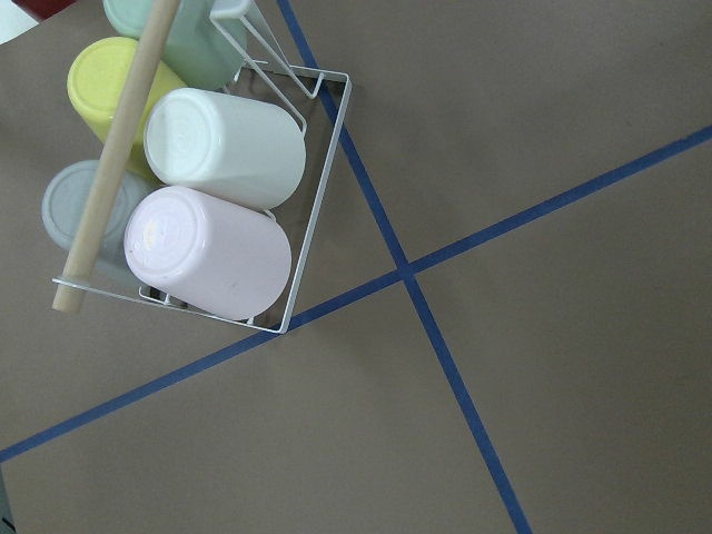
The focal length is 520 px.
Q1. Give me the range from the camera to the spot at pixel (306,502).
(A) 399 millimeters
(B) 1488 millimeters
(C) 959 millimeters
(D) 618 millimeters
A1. (A) 399 millimeters

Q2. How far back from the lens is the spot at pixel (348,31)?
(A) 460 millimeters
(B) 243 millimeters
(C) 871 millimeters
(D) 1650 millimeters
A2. (A) 460 millimeters

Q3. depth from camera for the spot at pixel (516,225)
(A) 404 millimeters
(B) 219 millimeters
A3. (A) 404 millimeters

